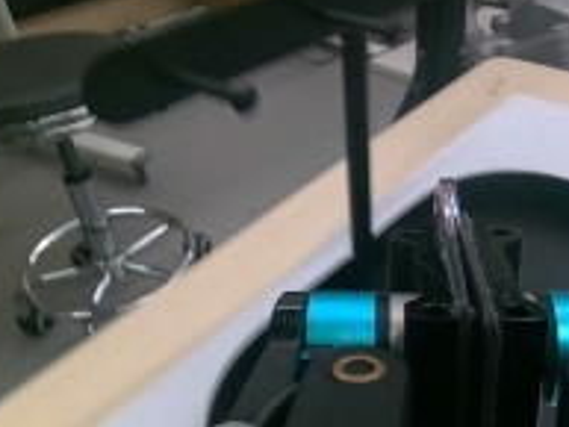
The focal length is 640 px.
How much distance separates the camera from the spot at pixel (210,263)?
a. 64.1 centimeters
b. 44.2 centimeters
b. 44.2 centimeters
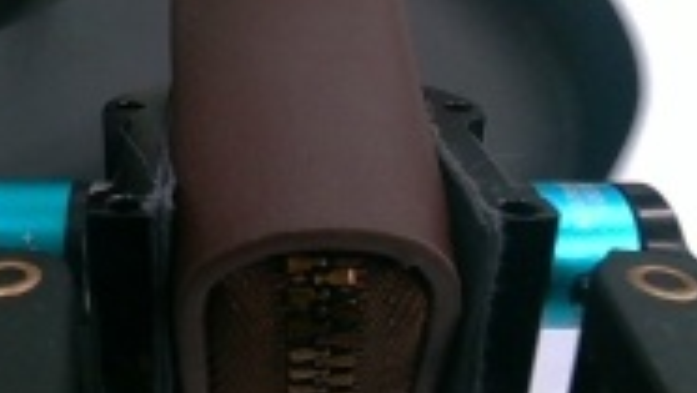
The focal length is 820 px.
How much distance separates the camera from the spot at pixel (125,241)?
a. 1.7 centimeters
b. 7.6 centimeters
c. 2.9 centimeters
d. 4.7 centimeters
b. 7.6 centimeters
